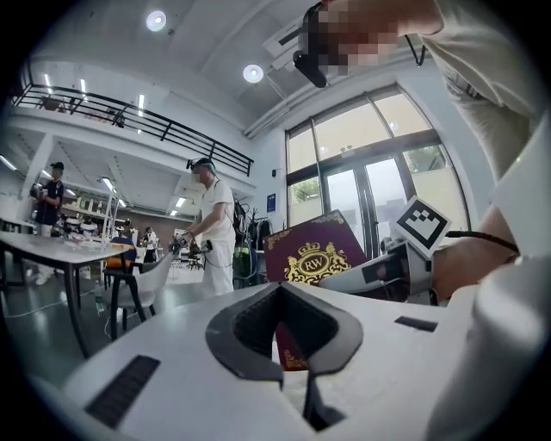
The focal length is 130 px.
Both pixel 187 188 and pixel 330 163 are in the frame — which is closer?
pixel 330 163

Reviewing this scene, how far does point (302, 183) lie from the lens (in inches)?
126.79

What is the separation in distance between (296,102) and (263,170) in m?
2.305

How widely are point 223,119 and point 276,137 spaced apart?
1966 millimetres

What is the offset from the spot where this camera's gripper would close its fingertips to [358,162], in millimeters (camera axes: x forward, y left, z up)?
(2175, -1684, 1204)

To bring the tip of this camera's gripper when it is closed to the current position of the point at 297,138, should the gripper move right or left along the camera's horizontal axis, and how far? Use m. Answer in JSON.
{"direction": "right", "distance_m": 0.653}

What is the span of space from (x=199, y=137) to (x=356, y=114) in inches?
163.98

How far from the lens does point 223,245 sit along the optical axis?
3.383ft

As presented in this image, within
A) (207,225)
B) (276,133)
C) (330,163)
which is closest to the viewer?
(207,225)

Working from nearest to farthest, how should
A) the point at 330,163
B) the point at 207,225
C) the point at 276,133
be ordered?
the point at 207,225 → the point at 330,163 → the point at 276,133

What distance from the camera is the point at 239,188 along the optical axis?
3.543 metres

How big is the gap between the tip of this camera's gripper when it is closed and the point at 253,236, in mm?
2853

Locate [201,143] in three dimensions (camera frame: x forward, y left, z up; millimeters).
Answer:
(2958, 2033, 2039)

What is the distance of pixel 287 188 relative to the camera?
3.426m

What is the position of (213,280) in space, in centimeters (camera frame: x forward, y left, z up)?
(97.8, 53.2, -52.6)

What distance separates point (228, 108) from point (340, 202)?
4.703 metres

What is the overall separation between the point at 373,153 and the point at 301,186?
178.2 cm

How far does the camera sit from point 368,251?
1974 millimetres

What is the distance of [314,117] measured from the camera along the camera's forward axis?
3214mm

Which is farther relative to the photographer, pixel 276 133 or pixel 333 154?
pixel 276 133

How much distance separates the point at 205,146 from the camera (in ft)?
10.000

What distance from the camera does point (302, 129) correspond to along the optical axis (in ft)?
11.604

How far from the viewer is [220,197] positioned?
3.474 feet

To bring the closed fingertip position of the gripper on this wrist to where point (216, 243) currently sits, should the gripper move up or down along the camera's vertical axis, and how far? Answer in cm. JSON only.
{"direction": "down", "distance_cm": 15.2}

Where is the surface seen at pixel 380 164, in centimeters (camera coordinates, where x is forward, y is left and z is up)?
(201.7, -201.7, 105.5)

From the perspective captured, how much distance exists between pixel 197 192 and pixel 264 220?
9.550ft
